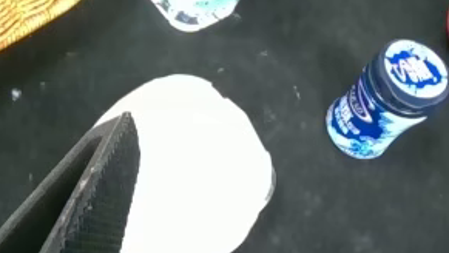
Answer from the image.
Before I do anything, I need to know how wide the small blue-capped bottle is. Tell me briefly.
Something like 43 mm.
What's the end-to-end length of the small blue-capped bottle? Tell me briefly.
87 mm end to end.
